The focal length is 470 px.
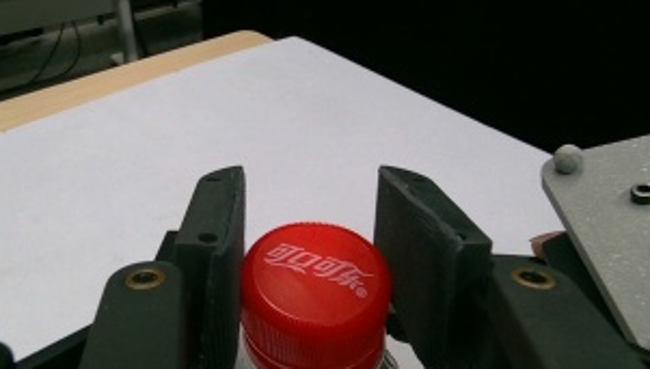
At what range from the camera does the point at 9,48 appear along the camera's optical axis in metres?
1.76

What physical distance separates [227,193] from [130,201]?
1.021 ft

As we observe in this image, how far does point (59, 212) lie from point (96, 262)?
67 millimetres

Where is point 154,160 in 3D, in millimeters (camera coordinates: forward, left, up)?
(419, 157, 22)

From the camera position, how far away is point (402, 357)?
29.9 centimetres

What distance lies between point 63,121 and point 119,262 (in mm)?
205

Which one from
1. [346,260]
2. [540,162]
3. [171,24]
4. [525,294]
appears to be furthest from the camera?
[171,24]

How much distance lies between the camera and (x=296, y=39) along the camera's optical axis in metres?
0.65

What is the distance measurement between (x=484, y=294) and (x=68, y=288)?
1.006 ft

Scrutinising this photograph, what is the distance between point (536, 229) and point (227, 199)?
0.37 m

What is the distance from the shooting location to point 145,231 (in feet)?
1.16

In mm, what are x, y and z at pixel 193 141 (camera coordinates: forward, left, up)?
(448, 129, 42)

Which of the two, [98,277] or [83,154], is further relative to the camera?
[83,154]

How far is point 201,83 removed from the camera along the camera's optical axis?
0.54 m

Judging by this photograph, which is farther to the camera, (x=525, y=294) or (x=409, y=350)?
(x=409, y=350)

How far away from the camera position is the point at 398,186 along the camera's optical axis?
0.334 feet

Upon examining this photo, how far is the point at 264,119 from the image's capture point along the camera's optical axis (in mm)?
491

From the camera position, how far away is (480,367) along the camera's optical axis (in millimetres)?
82

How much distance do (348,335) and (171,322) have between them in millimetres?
37

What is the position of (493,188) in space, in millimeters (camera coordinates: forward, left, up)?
(445, -152, -5)

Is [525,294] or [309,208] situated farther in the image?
[309,208]

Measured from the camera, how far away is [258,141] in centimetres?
46.0

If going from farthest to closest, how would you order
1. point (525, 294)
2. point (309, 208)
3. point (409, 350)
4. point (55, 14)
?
point (55, 14) → point (309, 208) → point (409, 350) → point (525, 294)
